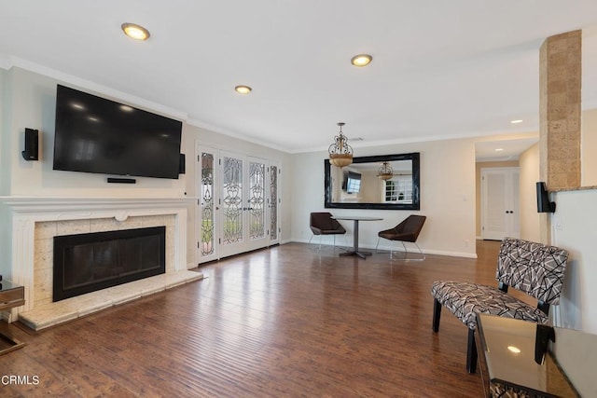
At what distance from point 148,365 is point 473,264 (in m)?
5.23

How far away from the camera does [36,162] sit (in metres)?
2.80

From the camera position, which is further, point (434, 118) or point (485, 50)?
point (434, 118)

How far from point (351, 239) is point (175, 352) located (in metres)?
5.21

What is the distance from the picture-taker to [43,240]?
2842mm

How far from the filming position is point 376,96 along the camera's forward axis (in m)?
3.55

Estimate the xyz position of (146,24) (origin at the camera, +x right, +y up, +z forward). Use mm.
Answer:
(-1157, 1331, 2082)

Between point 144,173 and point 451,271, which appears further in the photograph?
point 451,271

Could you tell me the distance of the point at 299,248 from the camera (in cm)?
648

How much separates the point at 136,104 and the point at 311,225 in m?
4.04

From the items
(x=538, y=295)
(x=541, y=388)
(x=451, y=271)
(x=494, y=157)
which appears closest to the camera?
(x=541, y=388)

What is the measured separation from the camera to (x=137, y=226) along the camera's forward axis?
3723mm

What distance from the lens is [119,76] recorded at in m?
3.02

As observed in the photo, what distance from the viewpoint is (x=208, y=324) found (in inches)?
101

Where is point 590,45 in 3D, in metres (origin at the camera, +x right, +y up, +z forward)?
(2.50, 1.32, 2.34)

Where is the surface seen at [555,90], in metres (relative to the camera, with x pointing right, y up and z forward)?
(1.99, 0.84, 2.11)

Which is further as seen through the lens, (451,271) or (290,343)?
(451,271)

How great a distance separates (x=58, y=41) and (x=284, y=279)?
3558 millimetres

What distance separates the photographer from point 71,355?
6.72 feet

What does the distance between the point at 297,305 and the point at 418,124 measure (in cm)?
380

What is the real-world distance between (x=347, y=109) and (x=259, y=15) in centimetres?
235

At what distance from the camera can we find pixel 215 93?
11.5ft

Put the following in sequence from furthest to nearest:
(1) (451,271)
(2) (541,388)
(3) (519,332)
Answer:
(1) (451,271), (3) (519,332), (2) (541,388)
